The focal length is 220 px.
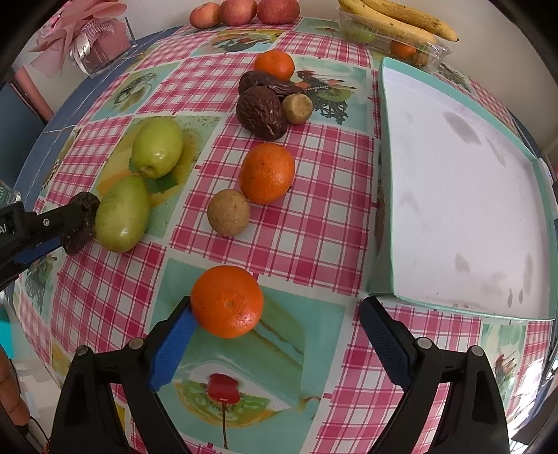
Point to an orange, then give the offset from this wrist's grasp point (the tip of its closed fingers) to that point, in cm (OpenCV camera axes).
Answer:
(227, 302), offset (-2.4, -0.9, -3.9)

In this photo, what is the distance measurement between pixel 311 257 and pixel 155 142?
13.0 cm

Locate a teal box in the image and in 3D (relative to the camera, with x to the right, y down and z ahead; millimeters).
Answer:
(387, 182), at (63, -33, 109)

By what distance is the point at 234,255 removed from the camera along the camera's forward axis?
12.7 centimetres

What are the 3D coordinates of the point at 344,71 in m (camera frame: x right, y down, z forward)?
(0.075, -0.190, 0.178)

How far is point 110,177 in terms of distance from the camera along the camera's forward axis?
15.0 cm

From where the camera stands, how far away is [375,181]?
0.140 m

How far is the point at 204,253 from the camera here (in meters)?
0.128

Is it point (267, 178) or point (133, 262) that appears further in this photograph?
point (133, 262)

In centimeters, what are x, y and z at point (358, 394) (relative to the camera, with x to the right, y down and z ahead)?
(4.9, 9.5, 9.9)

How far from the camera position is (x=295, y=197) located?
13.8 cm

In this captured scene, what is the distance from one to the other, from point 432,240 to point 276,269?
0.111m

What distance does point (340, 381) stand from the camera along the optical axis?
0.103m

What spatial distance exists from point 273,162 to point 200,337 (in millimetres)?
107

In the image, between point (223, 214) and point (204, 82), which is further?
point (204, 82)

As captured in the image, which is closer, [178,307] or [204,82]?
[178,307]

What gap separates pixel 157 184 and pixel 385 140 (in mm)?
170

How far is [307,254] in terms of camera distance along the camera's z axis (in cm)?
12.6

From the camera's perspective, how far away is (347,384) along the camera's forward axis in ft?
0.335

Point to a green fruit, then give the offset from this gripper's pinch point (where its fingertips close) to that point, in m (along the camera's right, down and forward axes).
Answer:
(122, 213), offset (-0.094, -0.052, -0.026)
